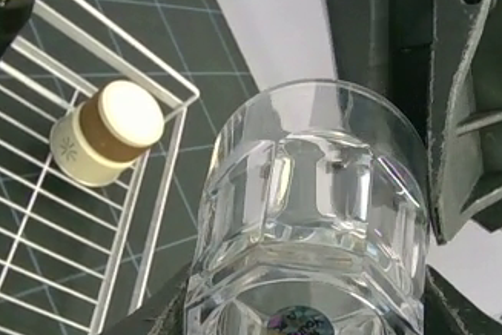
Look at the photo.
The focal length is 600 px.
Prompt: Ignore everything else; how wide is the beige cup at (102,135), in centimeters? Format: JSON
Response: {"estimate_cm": 6.7}

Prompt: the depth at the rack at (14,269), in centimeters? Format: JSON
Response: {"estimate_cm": 53.2}

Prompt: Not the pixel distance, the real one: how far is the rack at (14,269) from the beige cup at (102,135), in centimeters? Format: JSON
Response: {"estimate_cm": 14.2}

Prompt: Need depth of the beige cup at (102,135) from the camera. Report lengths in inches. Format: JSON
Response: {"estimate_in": 20.9}

